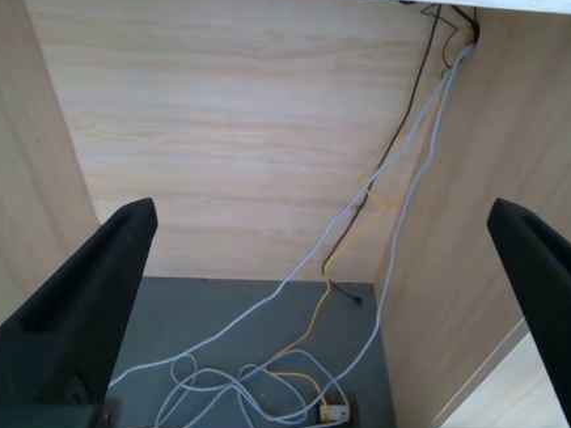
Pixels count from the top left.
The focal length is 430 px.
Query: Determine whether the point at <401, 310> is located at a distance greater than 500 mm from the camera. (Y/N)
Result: Y
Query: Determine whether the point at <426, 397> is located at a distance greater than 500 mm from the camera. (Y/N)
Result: Y
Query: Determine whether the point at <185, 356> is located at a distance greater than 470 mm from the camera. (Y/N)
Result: Y
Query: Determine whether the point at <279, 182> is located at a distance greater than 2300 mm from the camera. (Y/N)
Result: N
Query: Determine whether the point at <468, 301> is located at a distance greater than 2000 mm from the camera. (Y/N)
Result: N
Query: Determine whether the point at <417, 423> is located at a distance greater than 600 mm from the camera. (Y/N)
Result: Y
